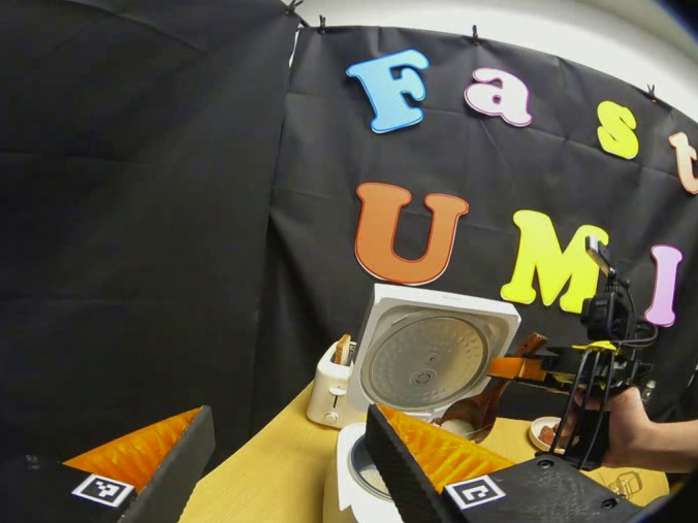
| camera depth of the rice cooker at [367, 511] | 24.6cm |
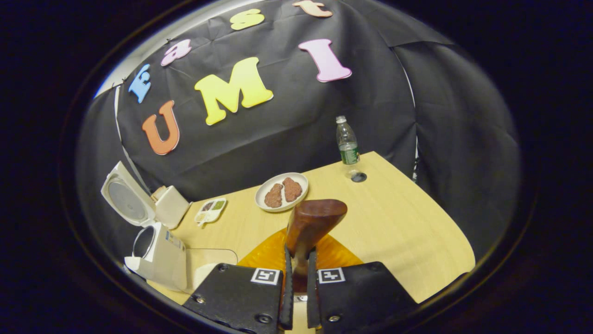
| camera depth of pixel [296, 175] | 56.3cm |
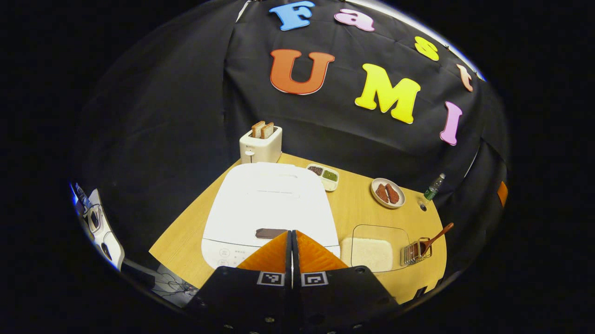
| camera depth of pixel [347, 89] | 57.9cm |
